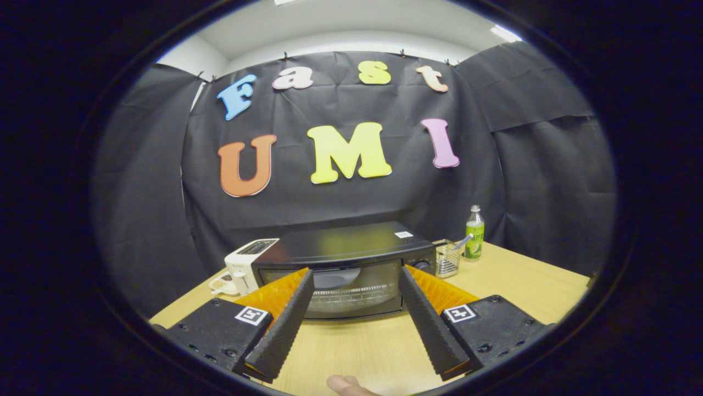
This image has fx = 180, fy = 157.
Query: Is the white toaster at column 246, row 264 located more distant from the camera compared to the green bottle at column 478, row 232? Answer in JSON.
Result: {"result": false}
